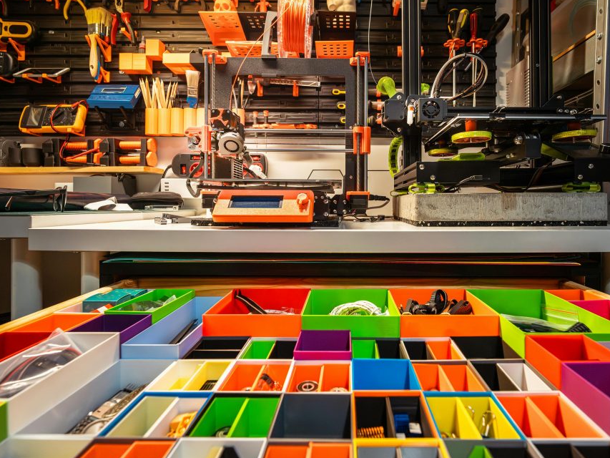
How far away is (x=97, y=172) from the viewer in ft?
9.41

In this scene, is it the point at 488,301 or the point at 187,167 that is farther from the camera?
the point at 187,167

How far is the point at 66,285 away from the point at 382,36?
3.00 metres

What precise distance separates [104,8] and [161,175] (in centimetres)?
154

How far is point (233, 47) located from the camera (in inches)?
89.3

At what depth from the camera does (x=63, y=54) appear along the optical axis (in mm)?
3271

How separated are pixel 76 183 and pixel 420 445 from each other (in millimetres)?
3151

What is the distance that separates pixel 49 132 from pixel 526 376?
3854 millimetres

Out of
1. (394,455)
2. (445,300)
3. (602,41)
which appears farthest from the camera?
(602,41)

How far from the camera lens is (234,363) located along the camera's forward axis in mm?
678

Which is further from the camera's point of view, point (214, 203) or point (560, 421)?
point (214, 203)

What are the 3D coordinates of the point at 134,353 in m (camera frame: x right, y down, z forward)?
(-0.35, 0.26, 0.72)

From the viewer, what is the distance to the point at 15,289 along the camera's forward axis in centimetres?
102

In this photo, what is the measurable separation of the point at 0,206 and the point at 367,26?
291 centimetres

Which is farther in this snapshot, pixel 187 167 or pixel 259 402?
pixel 187 167

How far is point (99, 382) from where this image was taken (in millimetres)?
657

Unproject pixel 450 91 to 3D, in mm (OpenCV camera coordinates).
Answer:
(1272, -1200, 2782)

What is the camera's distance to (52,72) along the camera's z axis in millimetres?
3131

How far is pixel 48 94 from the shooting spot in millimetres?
3256

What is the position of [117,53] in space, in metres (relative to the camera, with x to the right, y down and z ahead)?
(-1.72, -1.62, 3.16)

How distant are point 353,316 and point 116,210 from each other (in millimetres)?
1662

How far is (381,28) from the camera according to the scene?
9.48 ft

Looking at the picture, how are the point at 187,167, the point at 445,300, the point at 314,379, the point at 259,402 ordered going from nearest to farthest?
the point at 259,402, the point at 314,379, the point at 445,300, the point at 187,167
